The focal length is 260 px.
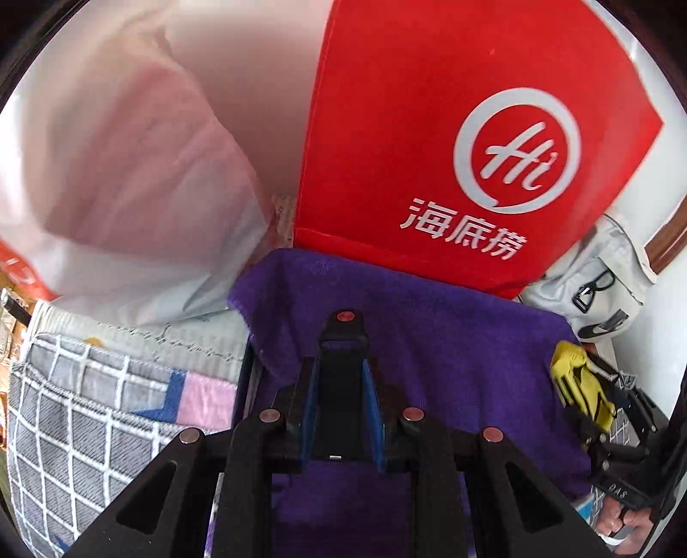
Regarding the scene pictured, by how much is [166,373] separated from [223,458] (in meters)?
0.12

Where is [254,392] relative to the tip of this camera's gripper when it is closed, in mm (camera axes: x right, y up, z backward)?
(-53, -23, -21)

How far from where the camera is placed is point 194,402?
0.485 feet

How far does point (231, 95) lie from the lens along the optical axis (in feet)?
0.51

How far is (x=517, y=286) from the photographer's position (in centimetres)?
20.7

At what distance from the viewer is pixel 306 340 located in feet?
0.60

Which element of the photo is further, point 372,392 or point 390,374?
point 390,374

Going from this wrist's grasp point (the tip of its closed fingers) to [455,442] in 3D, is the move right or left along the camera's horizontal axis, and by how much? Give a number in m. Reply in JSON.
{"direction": "right", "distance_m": 0.036}

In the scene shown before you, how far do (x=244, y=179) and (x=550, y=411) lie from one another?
0.35 m

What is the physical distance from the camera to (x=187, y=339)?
0.17 meters

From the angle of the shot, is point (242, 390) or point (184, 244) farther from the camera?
point (242, 390)

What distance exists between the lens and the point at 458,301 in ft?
0.67

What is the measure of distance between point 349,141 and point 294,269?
94mm

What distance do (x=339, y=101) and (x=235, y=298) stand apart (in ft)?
0.39

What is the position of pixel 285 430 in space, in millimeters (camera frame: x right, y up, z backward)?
(-17, -41, -74)

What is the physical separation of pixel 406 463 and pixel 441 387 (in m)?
0.14

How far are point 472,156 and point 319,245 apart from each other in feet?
0.39

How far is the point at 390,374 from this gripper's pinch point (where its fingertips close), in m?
0.07

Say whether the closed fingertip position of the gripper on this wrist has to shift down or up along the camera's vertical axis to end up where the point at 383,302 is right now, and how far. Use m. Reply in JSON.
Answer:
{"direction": "up", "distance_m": 0.032}

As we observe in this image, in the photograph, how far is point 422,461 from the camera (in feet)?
0.19

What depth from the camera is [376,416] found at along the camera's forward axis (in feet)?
0.27

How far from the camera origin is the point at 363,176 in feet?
0.44

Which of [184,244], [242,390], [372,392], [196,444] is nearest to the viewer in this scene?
[196,444]

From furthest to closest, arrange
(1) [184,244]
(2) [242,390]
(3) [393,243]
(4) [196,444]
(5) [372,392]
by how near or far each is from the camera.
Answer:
1. (3) [393,243]
2. (2) [242,390]
3. (1) [184,244]
4. (5) [372,392]
5. (4) [196,444]

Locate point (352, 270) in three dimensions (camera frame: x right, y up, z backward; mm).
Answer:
(9, 20, -188)

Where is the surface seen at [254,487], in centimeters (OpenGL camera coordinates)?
(-2.0, -4.5, -4.9)

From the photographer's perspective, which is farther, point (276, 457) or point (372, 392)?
point (372, 392)
